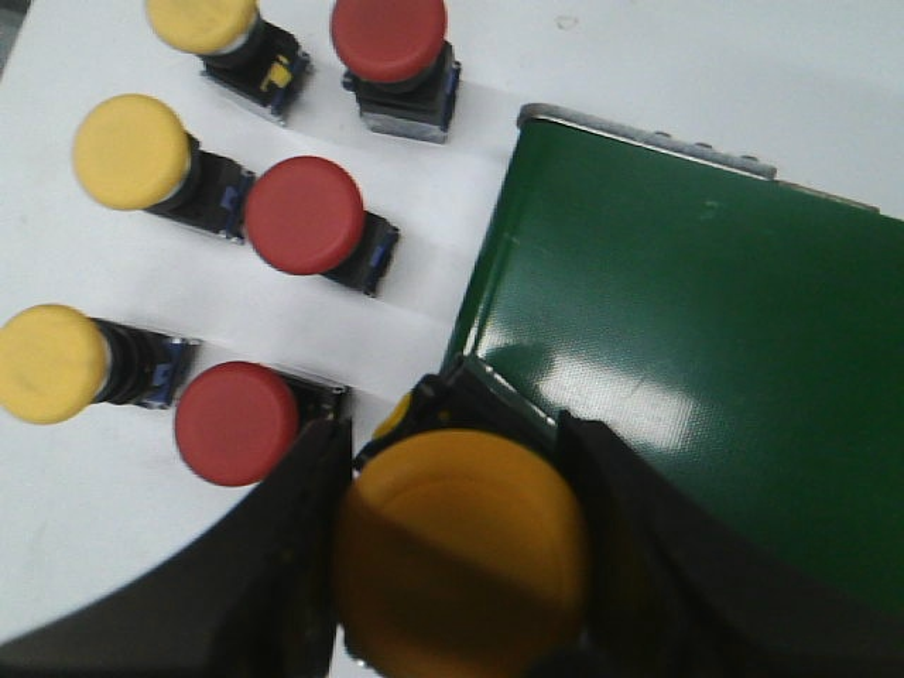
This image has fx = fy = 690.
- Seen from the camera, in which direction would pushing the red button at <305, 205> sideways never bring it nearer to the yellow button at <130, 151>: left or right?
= right
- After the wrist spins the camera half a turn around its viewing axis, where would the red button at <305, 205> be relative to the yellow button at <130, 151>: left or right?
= left
